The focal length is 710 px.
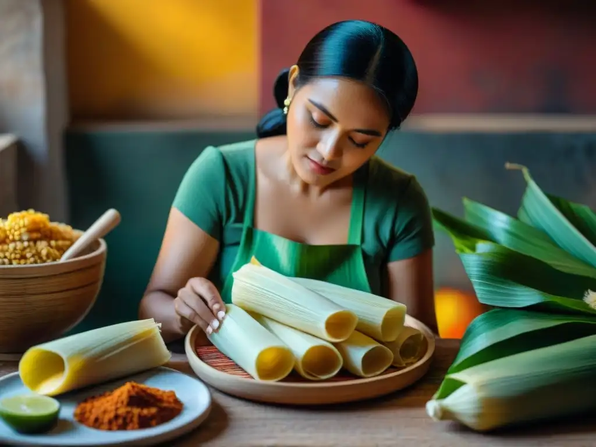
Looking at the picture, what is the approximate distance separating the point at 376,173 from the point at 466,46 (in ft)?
2.97

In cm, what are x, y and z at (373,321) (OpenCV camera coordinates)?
(12, 15, 111)

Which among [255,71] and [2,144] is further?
[255,71]

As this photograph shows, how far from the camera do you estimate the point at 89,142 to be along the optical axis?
208 cm

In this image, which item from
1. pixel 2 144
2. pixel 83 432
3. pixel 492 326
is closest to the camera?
pixel 83 432

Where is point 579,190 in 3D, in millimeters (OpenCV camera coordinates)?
(864, -101, 2184)

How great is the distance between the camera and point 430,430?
0.95 m

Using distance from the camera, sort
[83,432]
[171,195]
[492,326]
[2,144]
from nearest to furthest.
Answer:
[83,432], [492,326], [2,144], [171,195]

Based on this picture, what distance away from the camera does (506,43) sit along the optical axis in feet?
7.41

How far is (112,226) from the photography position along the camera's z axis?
50.1 inches

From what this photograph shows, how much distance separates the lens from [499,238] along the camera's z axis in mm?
1327

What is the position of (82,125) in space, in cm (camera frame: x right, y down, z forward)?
(-64, -29, 212)

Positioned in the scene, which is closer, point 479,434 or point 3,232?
point 479,434

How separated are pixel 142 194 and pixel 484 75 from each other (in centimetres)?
114

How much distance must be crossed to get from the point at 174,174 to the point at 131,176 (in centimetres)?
13

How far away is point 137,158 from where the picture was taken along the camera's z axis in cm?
208

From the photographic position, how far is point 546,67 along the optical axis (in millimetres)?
2289

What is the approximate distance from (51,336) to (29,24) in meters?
1.08

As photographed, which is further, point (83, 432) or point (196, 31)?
point (196, 31)

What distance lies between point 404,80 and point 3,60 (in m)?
1.18

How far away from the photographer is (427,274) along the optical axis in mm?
1583

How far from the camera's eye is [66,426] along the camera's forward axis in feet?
2.94

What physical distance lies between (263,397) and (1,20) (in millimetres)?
1405
